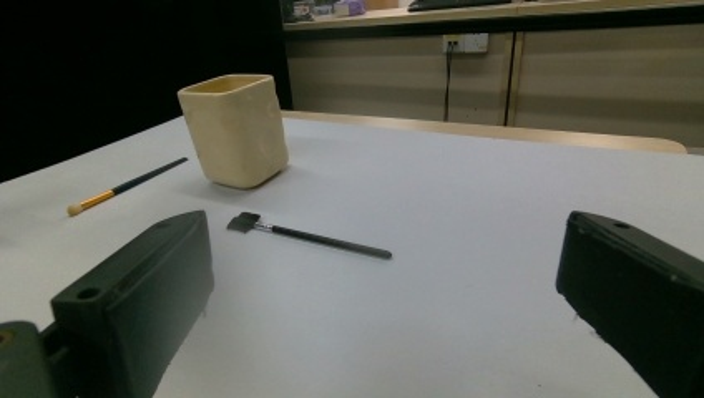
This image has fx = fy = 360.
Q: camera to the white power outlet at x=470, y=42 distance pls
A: 137.5cm.
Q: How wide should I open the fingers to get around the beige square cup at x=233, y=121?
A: 9.9cm.
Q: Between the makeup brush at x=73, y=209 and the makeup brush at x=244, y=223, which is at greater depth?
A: The makeup brush at x=73, y=209.
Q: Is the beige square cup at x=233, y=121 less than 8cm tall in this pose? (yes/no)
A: No.
